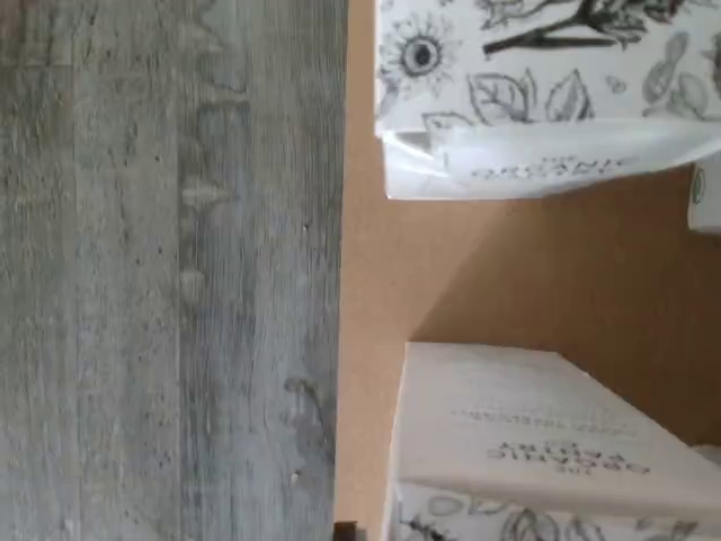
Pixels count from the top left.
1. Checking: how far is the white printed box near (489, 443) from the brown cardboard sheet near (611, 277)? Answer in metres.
0.172 meters.
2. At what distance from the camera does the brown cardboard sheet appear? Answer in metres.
0.288 meters.
